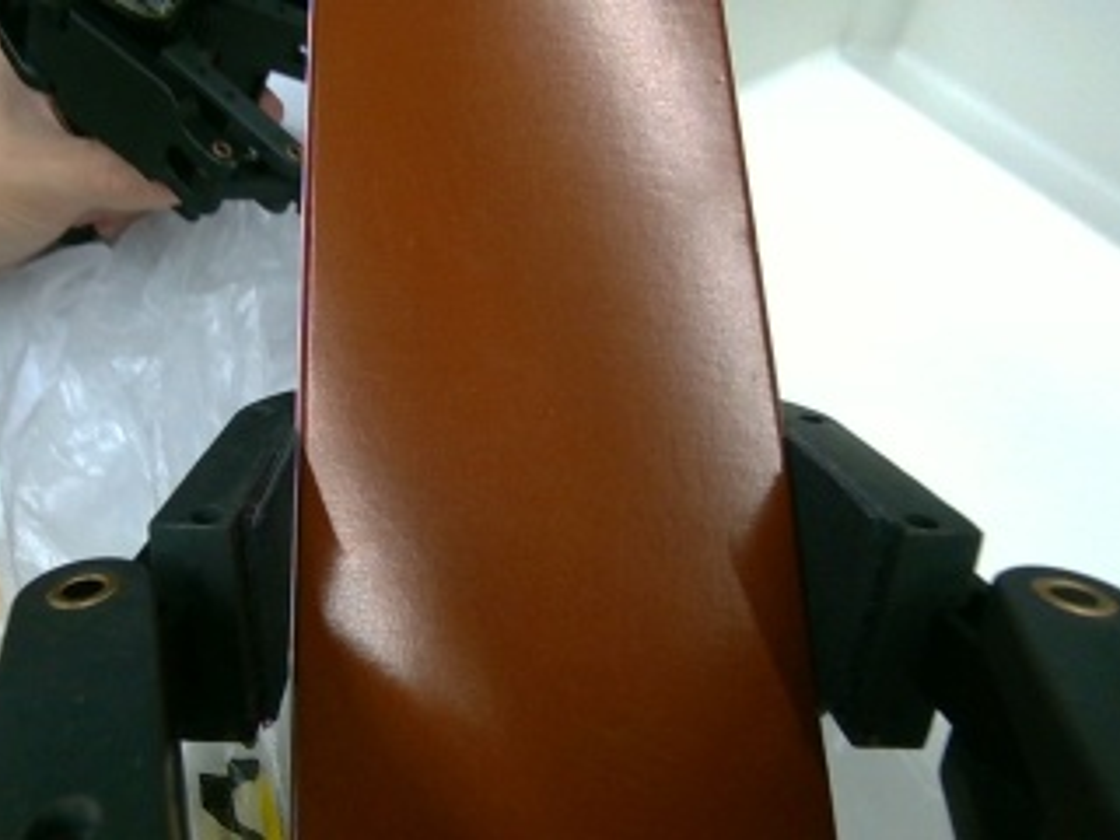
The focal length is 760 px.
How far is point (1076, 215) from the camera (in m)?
0.264
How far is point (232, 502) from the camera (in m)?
0.073
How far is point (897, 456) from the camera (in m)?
0.219
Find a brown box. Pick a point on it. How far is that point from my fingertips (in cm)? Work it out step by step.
Where the fingertips would meet: pixel (521, 463), depth ≈ 11.2 cm
Brown box: pixel (544, 404), depth ≈ 8.8 cm
Forward = object depth - fingertip depth = 8.8 - 11.2 = -2.4 cm
Right of the fingertips ≈ 0.1 cm
Down from the fingertips ≈ -0.8 cm
Distance = √(forward² + right² + down²) = √((-2.4)² + 0.1² + (-0.8)²) = 2.5 cm
